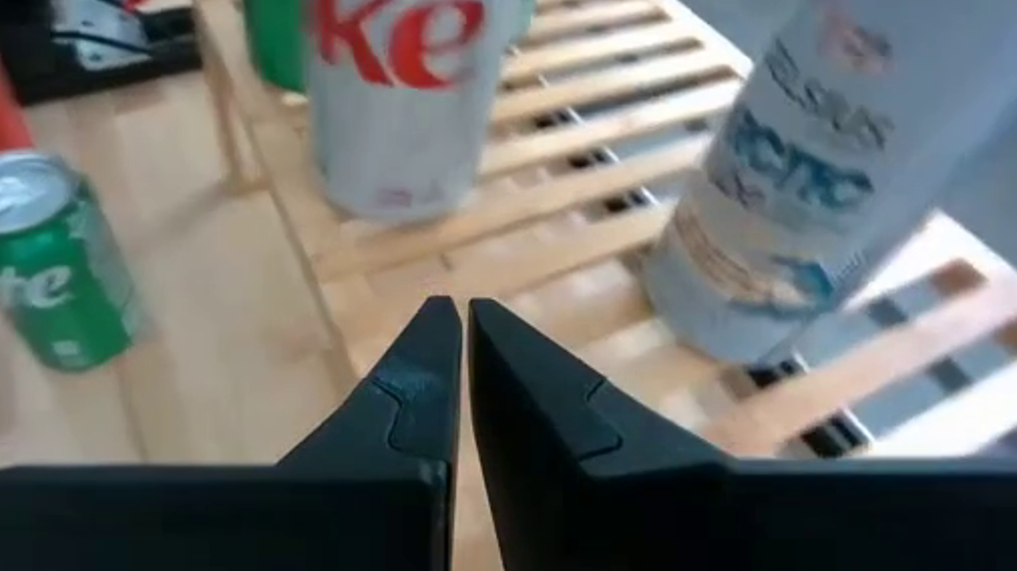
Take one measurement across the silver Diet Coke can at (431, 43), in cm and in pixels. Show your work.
Real size ≈ 5.9 cm
Endpoints: (308, 43), (511, 43)
Apparent size = 511 − 308 = 203 px
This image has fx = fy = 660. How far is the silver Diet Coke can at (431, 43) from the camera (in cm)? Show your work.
Distance = focal length × real size / apparent size = 660 × 5.9 / 203 = 19.2 cm
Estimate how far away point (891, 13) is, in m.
0.127
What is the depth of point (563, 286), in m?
0.233
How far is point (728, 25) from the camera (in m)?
2.226
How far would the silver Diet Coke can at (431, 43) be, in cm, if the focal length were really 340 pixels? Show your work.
Distance = focal length × real size / apparent size = 340 × 5.9 / 203 = 9.9 cm
